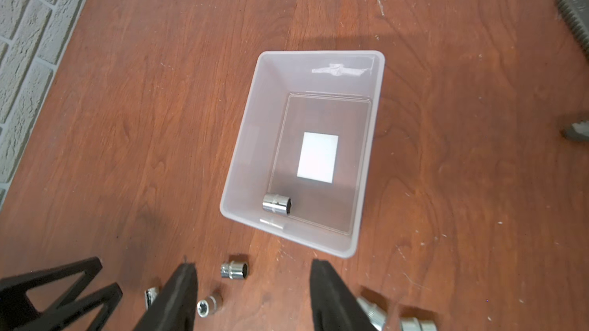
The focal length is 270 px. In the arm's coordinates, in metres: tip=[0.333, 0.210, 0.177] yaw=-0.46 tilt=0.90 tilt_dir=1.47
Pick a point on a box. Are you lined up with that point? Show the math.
Box: pixel (257, 140)
Where the gripper would land, going straight down: (333, 252)
Error right in the picture ≈ -0.058 m
Error up in the picture ≈ 0.096 m
Picture right, in the arm's axes = (cos(yaw), sin(yaw)) = (cos(-0.46), sin(-0.46)) = (0.896, -0.444)
Picture up, in the arm's axes = (-sin(yaw), cos(yaw)) = (0.444, 0.896)
Move = error right × picture right + error up × picture up = -0.058 × (0.896, -0.444) + 0.096 × (0.444, 0.896) = (-0.009, 0.112) m
New position = tip + move = (0.333, 0.210) + (-0.009, 0.112) = (0.324, 0.322) m
Length of the move = √((-0.009)² + 0.112²) = 0.112 m
Lined up (within 0.02 m)? 0.112 ≥ 0.02, so no
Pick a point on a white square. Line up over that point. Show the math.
White square: pixel (317, 157)
Where the gripper would land, going straight down: (333, 252)
Error right in the picture ≈ -0.007 m
Error up in the picture ≈ 0.085 m
Picture right, in the arm's axes = (cos(yaw), sin(yaw)) = (cos(-0.46), sin(-0.46)) = (0.896, -0.444)
Picture up, in the arm's axes = (-sin(yaw), cos(yaw)) = (0.444, 0.896)
Move = error right × picture right + error up × picture up = -0.007 × (0.896, -0.444) + 0.085 × (0.444, 0.896) = (0.031, 0.079) m
New position = tip + move = (0.333, 0.210) + (0.031, 0.079) = (0.364, 0.289) m
Length of the move = √(0.031² + 0.079²) = 0.085 m
Already lined up (within 0.02 m)? 0.085 ≥ 0.02, so no
